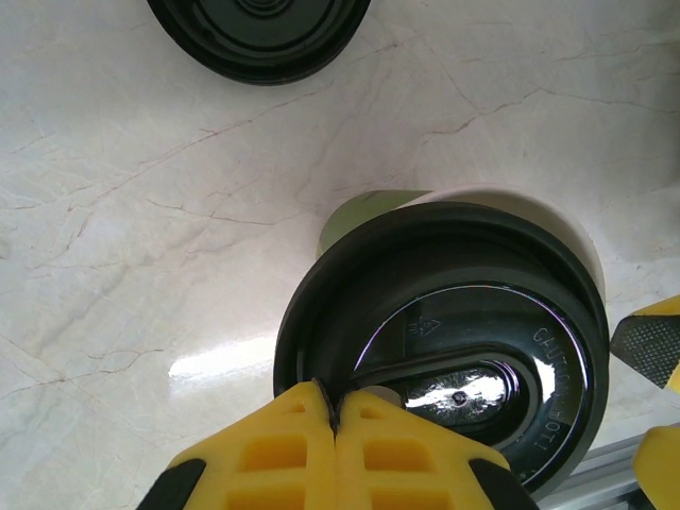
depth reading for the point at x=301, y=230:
8.5 inches
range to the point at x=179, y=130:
7.6 inches
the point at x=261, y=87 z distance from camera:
7.7 inches
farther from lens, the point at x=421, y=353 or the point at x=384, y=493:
The point at x=421, y=353
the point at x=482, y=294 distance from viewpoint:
3.6 inches
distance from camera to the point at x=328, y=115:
8.0 inches
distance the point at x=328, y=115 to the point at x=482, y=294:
5.5 inches
